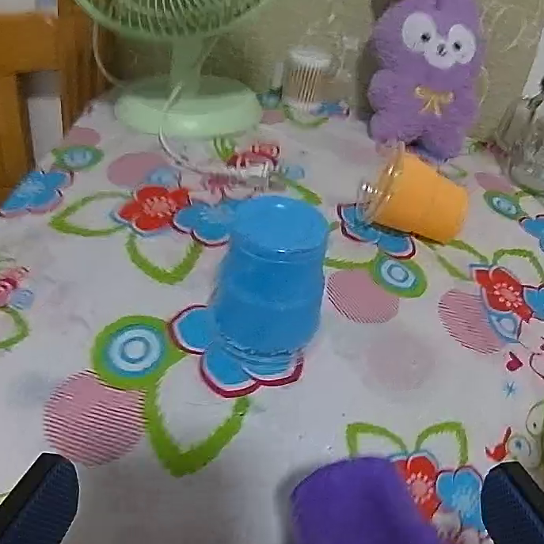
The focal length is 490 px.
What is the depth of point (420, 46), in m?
0.479
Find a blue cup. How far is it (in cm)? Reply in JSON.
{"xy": [269, 289], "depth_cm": 25.9}
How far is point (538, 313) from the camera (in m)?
0.369
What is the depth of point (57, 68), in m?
0.540
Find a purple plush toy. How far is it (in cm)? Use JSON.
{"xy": [427, 42], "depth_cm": 47.6}
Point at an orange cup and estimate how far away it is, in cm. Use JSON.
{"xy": [414, 199], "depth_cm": 37.2}
